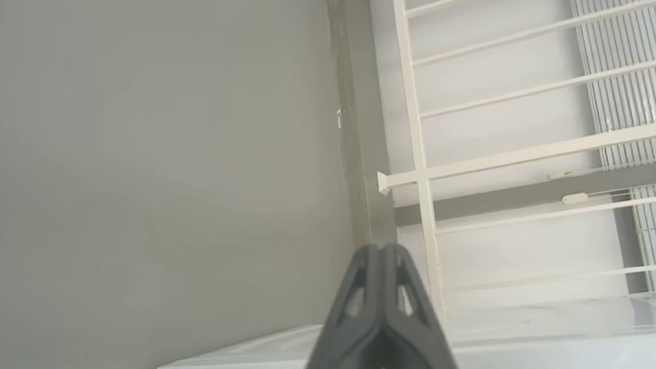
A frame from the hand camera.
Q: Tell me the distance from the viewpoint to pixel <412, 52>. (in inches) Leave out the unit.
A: 51
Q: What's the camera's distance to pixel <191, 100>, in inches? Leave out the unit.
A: 33
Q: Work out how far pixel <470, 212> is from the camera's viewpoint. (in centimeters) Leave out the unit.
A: 120
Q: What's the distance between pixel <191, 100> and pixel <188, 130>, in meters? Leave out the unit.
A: 0.06
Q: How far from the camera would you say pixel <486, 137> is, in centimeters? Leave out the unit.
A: 118
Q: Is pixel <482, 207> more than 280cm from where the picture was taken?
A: no
